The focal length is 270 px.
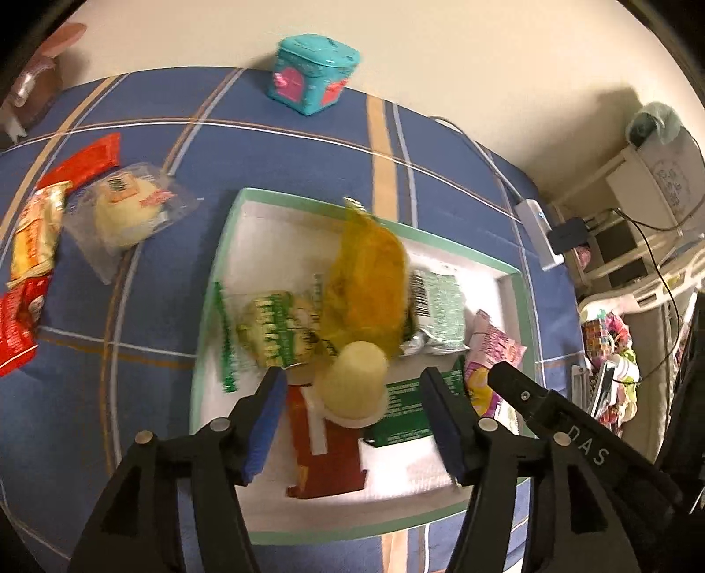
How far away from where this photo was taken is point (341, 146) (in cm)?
25.3

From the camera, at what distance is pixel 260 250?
0.615 ft

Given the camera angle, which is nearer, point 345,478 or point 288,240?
point 345,478

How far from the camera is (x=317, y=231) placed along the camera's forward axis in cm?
20.9

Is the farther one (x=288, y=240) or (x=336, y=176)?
(x=336, y=176)

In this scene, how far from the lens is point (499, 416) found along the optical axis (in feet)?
0.683

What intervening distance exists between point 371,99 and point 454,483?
0.479 metres

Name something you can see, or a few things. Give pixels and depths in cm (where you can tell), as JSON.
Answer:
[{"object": "pale yellow jelly cup", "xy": [353, 381], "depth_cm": 13.8}, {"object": "yellow-wrapped snack", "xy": [33, 234]}, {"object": "green-and-white packet", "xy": [439, 309], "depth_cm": 19.8}, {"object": "yellow packet", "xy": [366, 287], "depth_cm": 16.6}, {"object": "teal toy box", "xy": [313, 73], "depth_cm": 20.0}]

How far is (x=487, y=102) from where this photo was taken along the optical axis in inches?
12.32

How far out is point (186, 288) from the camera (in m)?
0.162

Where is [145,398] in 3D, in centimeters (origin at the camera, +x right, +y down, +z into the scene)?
(-13.4, 6.2, 13.1)

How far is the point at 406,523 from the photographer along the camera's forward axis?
0.142 m

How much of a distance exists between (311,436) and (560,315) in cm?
40.4

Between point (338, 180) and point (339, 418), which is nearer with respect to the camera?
point (339, 418)

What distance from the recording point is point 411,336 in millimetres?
187

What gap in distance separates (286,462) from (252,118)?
31.4 cm

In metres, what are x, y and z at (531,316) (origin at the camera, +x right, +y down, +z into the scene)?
(0.233, 0.017, 0.294)

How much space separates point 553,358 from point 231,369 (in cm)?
38.5
